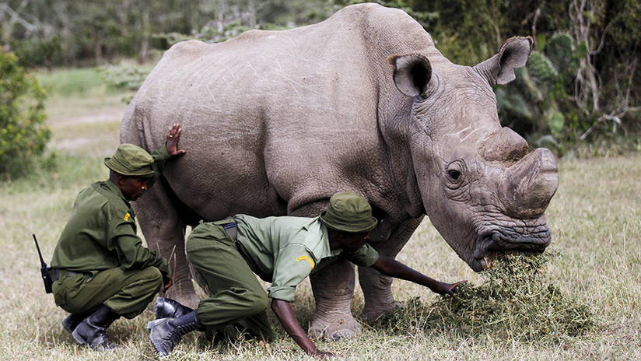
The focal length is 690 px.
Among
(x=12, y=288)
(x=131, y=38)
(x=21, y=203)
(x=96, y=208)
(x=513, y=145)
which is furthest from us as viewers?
(x=131, y=38)

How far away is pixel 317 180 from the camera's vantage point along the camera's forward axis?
180 inches

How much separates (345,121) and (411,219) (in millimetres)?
1014

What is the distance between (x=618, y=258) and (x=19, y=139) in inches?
410

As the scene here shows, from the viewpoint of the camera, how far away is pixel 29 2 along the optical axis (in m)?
41.0

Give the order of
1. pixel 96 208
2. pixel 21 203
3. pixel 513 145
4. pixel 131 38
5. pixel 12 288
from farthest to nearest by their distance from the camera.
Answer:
pixel 131 38 > pixel 21 203 > pixel 12 288 > pixel 96 208 > pixel 513 145

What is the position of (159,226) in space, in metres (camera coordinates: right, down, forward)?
(-1.40, 0.40, 6.00)

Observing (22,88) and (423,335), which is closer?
(423,335)

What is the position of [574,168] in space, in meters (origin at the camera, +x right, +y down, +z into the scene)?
(3.62, -0.17, 9.80)

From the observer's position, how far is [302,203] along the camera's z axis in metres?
4.65

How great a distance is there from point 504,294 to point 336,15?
2326mm

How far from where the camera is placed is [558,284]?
5.57 metres

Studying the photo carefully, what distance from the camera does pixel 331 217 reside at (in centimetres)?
434

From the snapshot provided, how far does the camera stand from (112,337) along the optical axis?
5395 millimetres

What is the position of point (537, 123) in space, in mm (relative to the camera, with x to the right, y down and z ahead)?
(3486, -917, 11031)

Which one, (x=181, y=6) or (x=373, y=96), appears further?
(x=181, y=6)

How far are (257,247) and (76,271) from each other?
139 cm

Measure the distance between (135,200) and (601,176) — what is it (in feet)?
20.5

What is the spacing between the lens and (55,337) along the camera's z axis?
5.46m

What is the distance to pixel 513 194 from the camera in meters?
3.87

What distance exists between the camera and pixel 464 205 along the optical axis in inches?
161

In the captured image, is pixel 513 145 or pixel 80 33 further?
pixel 80 33

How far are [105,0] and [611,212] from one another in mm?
39871
